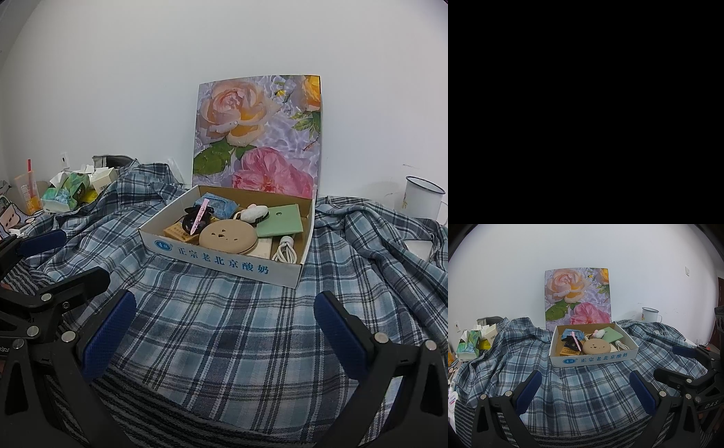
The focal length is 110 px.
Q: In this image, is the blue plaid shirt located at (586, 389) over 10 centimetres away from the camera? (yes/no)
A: yes
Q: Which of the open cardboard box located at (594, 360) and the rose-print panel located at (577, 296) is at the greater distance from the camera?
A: the rose-print panel
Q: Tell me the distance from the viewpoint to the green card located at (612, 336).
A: 35.3 centimetres
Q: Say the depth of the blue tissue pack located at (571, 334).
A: 33.9 centimetres
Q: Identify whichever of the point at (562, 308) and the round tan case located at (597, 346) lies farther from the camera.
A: the point at (562, 308)
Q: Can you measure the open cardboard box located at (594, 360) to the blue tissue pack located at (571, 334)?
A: 12.3 centimetres
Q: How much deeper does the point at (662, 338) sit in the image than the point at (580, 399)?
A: 16.5 centimetres
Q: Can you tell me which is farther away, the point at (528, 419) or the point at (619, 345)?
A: the point at (619, 345)
